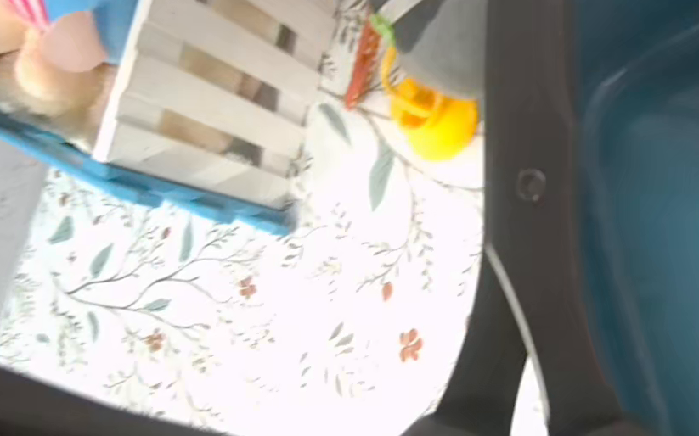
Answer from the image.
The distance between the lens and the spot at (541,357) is 8.8 cm.
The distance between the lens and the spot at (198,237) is 44.2 cm.
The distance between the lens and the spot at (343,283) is 34.7 cm.
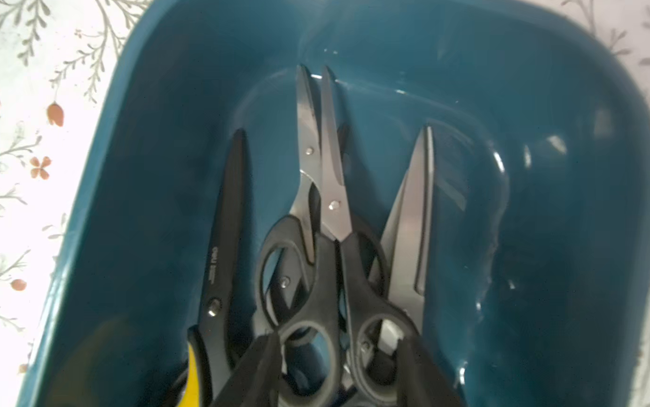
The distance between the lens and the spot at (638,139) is 9.7 cm.
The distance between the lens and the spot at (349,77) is 15.8 cm.
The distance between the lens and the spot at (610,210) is 10.3 cm.
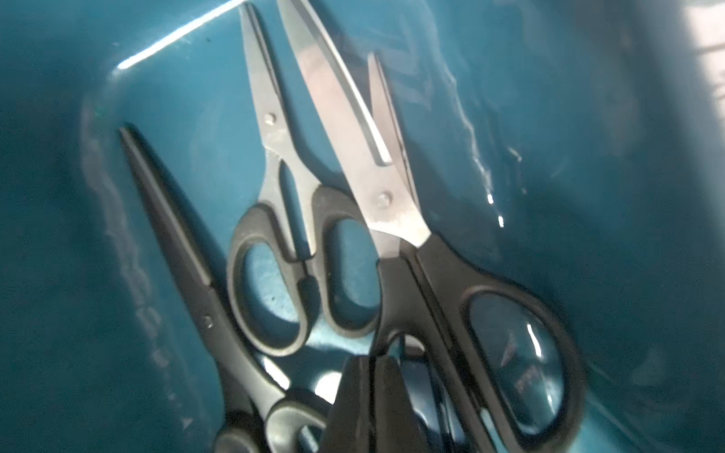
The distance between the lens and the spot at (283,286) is 11.6 cm.
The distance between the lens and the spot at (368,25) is 9.5 cm.
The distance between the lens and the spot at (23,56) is 8.9 cm.
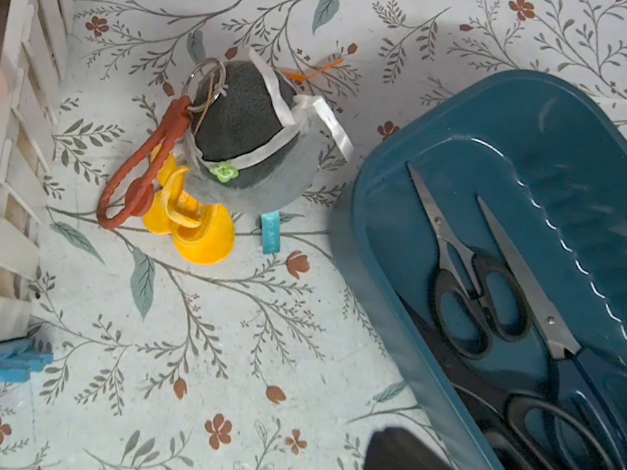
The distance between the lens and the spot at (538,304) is 35.7 cm.
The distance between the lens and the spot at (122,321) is 27.4 cm.
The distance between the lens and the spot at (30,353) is 23.2 cm.
